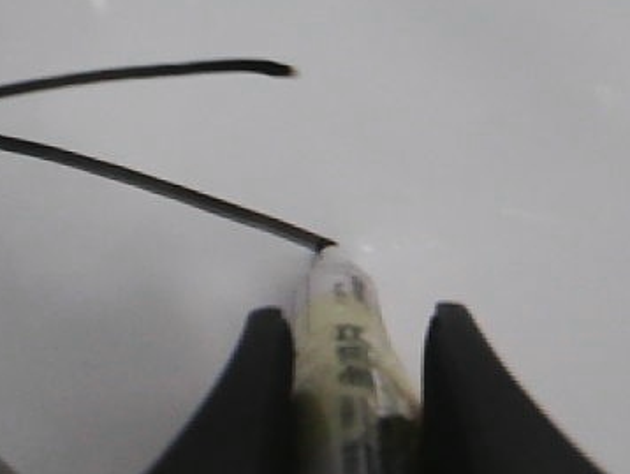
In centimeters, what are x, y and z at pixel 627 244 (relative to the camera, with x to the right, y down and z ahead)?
(6.4, 0.1, 17.6)

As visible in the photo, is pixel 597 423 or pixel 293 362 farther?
pixel 597 423

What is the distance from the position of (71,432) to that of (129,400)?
15 millimetres

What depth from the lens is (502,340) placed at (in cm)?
17.8

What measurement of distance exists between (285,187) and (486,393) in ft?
0.328

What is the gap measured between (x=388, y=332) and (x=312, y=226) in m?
0.027

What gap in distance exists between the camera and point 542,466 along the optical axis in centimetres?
8.0

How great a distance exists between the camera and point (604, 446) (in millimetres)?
174

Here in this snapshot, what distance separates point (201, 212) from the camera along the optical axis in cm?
18.6

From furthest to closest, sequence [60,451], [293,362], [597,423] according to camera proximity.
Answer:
[60,451]
[597,423]
[293,362]

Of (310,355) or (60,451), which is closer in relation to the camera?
(310,355)

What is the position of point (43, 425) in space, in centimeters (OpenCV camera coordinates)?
(-5.9, 4.1, 19.9)

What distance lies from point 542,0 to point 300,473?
135 mm

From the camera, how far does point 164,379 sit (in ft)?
0.628

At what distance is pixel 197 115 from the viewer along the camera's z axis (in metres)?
0.188

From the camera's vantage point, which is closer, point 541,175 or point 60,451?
point 541,175

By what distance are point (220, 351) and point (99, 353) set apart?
0.027 m

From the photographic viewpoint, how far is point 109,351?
193mm

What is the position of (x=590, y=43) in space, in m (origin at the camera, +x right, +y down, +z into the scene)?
(0.059, -0.042, 0.180)

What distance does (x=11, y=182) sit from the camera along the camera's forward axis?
0.192m

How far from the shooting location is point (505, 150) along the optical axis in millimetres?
180

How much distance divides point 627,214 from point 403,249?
47 mm

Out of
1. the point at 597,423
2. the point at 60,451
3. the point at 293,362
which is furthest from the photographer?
the point at 60,451
